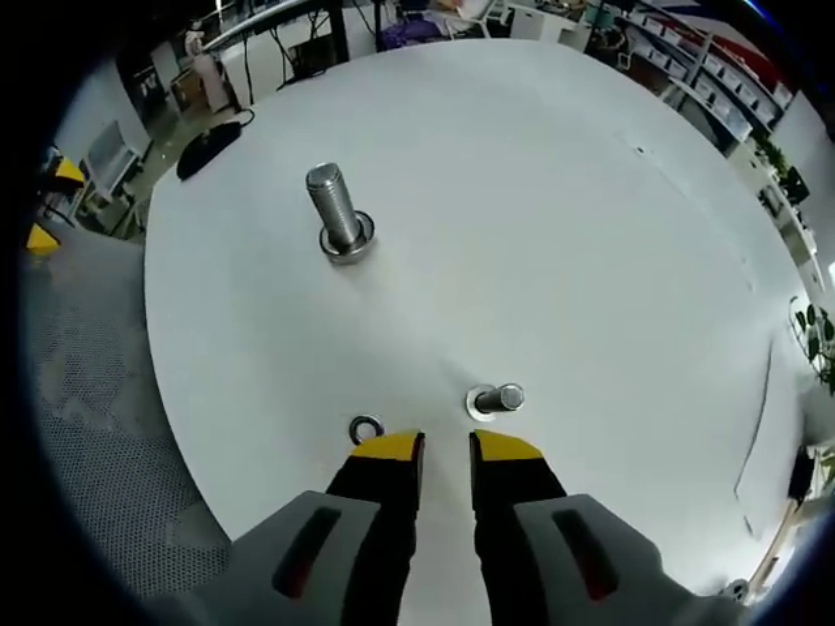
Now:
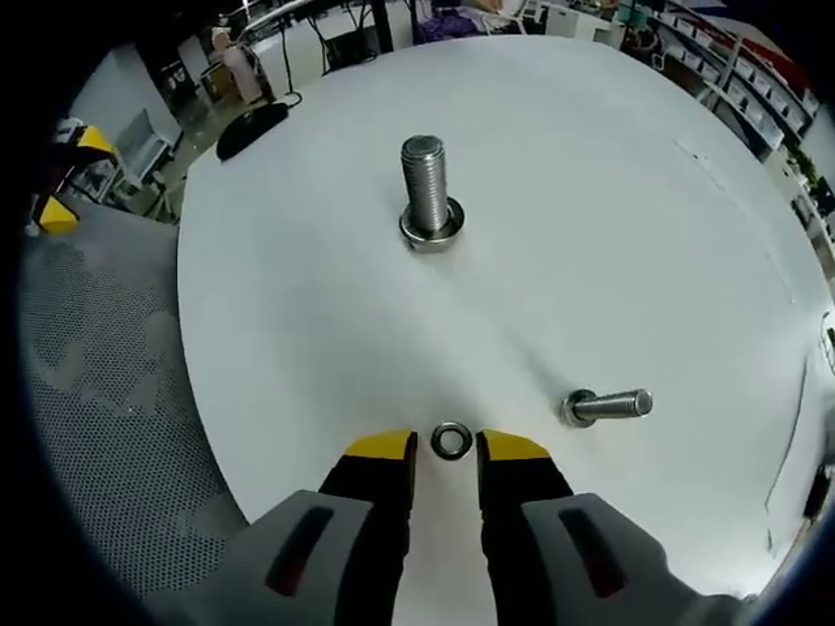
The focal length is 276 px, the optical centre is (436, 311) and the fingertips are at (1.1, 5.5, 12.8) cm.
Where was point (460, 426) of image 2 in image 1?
[374, 419]
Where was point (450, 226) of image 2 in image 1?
[362, 238]
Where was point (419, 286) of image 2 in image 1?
[339, 295]
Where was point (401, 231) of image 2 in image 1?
[321, 247]
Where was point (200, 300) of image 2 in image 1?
[167, 314]
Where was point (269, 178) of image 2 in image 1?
[221, 198]
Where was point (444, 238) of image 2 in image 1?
[357, 250]
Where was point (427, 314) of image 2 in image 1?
[344, 320]
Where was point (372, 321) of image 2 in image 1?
[299, 328]
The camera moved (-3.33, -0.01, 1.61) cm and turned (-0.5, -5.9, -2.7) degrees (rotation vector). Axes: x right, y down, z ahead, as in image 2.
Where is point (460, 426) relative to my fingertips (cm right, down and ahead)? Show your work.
Same point in image 1: (374, 419)
Lens distortion: too large to triangulate
Depth ~ 12.4 cm
Right of the camera ~ 1.2 cm
Down from the camera ~ 5.5 cm
From the fingertips = (right, down, depth) - fingertips = (1.2, 5.5, 12.4) - (1.1, 5.5, 12.8) = (0.1, 0.0, -0.4) cm
Between the fingers? yes
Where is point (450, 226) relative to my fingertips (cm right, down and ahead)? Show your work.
Same point in image 1: (362, 238)
Lens distortion: small
Corrected for the turn = (362, 238) rotated by (0.5, 5.9, 2.7) degrees = (395, 234)
Parallax in x = 395 - 450 = -55 px
Pixels from centre = 395 - 436 = -41 px
Depth = (focal length * move right - pixels from centre * move ahead) / parallax = (276 * (-3.33) - (-41) * 1.61) / (-55) = (-919.08 - (-66.01)) / (-55) = -853.07 / (-55) = 15.5 cm
Right of the camera ~ 0.8 cm
Down from the camera ~ -5.0 cm
From the fingertips = (right, down, depth) - fingertips = (0.8, -5.0, 15.5) - (1.1, 5.5, 12.8) = (-0.3, -10.5, 2.7) cm
Between the fingers? no
